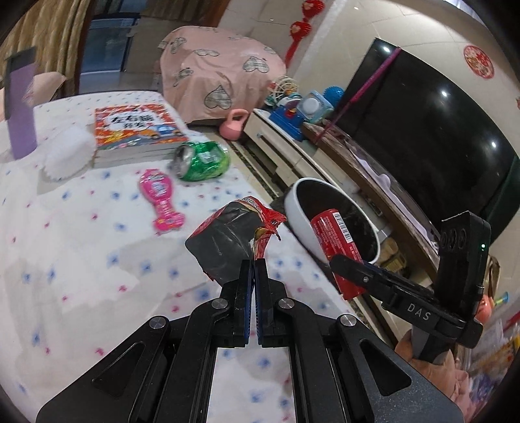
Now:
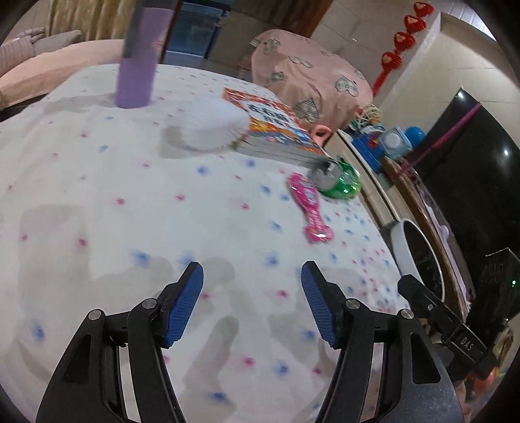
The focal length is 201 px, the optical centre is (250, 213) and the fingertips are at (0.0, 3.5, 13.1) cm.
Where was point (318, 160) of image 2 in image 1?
[175, 149]
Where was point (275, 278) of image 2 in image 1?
[113, 276]
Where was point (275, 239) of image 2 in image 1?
[118, 239]
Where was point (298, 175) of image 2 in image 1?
[150, 171]
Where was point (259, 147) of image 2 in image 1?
[112, 157]
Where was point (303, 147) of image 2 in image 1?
[159, 141]
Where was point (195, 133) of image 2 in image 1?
[54, 167]
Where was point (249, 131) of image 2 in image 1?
[100, 146]
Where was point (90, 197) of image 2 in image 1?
out of view
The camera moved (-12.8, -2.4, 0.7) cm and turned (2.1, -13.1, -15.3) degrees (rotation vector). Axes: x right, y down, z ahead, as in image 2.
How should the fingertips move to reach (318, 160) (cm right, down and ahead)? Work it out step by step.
Same point in image 1: (175, 149)
Lens distortion: too large to triangulate
Depth by eye ≈ 30.4 cm
Right of the camera ≈ 10.8 cm
Down from the camera ≈ -8.5 cm
Offset = (right, down, depth) - fingertips = (10.8, -8.5, 30.4) - (0.0, 3.5, 13.1) = (10.8, -12.0, 17.3) cm
Between the fingers? no
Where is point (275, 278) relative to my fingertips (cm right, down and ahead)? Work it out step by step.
Same point in image 1: (113, 276)
Lens distortion: too large to triangulate
Depth by eye ≈ 17.7 cm
Right of the camera ≈ 2.2 cm
Down from the camera ≈ 5.9 cm
Offset = (right, down, depth) - fingertips = (2.2, 5.9, 17.7) - (0.0, 3.5, 13.1) = (2.2, 2.4, 4.6) cm
Between the fingers? no
